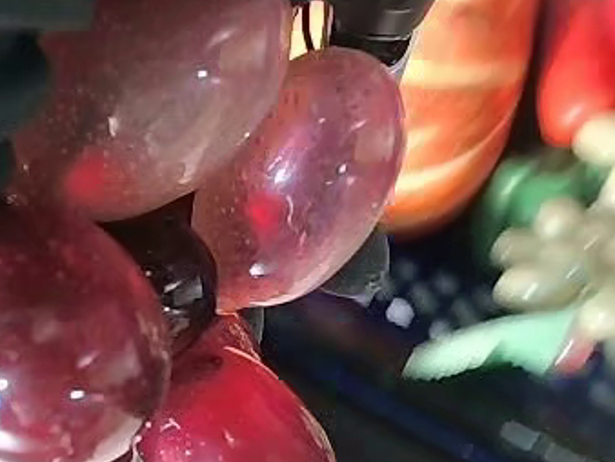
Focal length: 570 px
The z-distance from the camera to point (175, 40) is 7.3 centimeters.
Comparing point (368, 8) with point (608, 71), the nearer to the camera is point (368, 8).
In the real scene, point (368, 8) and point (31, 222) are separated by 6.7 centimeters, point to point.
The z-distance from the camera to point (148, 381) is 6.2 centimeters.
